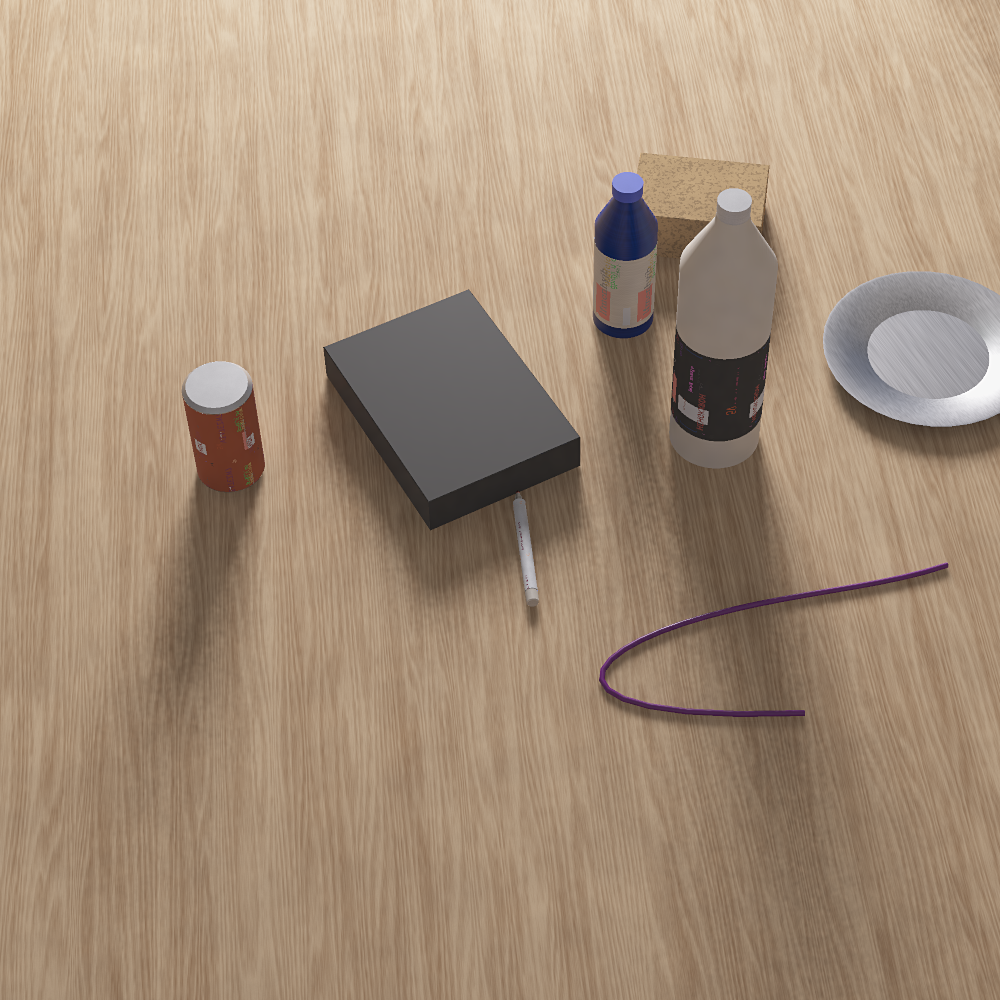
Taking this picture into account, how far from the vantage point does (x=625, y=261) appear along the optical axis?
215.0 centimetres

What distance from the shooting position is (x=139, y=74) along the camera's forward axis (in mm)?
2510

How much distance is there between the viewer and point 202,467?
2.095 m

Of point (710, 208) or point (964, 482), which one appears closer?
point (964, 482)

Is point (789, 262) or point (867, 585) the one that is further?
point (789, 262)

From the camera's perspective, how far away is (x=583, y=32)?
254.3 cm

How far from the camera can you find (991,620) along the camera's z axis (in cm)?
200.4

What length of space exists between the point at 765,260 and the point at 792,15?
711 mm

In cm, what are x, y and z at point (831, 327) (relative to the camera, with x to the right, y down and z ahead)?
(33.5, -17.4, 222.0)

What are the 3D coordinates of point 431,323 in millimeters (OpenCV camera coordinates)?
(-68, -176, 2193)

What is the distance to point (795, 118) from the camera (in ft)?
8.011

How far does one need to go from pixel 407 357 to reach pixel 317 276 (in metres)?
0.192

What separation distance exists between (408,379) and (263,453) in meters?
0.159

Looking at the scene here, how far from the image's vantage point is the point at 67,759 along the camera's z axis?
1927 mm

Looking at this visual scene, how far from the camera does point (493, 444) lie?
209.1cm

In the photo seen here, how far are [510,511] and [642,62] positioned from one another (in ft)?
2.211

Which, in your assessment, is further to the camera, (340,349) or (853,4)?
(853,4)

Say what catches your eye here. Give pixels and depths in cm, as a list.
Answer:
- box [451, 408]: 212.1 cm
